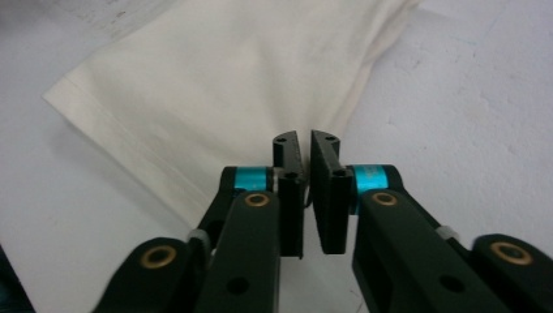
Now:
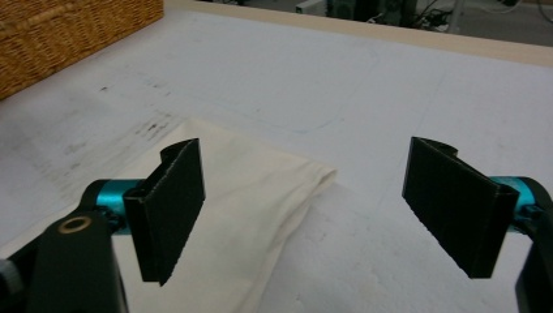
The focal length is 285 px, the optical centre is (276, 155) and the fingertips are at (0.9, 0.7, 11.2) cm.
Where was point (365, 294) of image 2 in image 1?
[472, 116]
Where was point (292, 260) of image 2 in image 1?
[381, 87]
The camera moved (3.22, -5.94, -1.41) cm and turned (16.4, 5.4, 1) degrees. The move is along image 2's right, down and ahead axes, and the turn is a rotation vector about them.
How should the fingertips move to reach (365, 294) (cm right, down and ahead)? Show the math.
Same point in image 1: (472, 116)
Lens distortion: small
Without the rotation = (472, 116) rotated by (-16.4, -5.4, -1) degrees = (435, 195)
Parallax in y = 195 - 294 = -99 px
Pixels from centre = 195 - 155 = 40 px
Depth = (focal length * move down - pixels from centre * move ahead) / parallax = (285 * (-5.94) - 40 * (-1.41)) / (-99) = (-1692.9 - (-56.4)) / (-99) = -1636.5 / (-99) = 16.5 cm
Right of the camera = (x - centre x) * depth / focal length = (365 - 276) * 16.5 / 285 = 5.2 cm
Down from the camera = (y - centre y) * depth / focal length = (294 - 155) * 16.5 / 285 = 8.0 cm
From the fingertips = (right, down, depth) - fingertips = (5.2, 8.0, 16.5) - (0.9, 0.7, 11.2) = (4.3, 7.3, 5.3) cm
Would the fingertips close on that exact spot? no
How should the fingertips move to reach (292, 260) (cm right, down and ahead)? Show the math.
Same point in image 1: (381, 87)
Lens distortion: small
Without the rotation = (381, 87) rotated by (-16.4, -5.4, -1) degrees = (349, 169)
Parallax in y = 169 - 260 = -91 px
Pixels from centre = 169 - 155 = 14 px
Depth = (focal length * move down - pixels from centre * move ahead) / parallax = (285 * (-5.94) - 14 * (-1.41)) / (-91) = (-1692.9 - (-19.74)) / (-91) = -1673.16 / (-91) = 18.4 cm
Right of the camera = (x - centre x) * depth / focal length = (292 - 276) * 18.4 / 285 = 1.0 cm
Down from the camera = (y - centre y) * depth / focal length = (260 - 155) * 18.4 / 285 = 6.8 cm
From the fingertips = (right, down, depth) - fingertips = (1.0, 6.8, 18.4) - (0.9, 0.7, 11.2) = (0.1, 6.1, 7.2) cm
Would the fingertips close on that exact spot? no
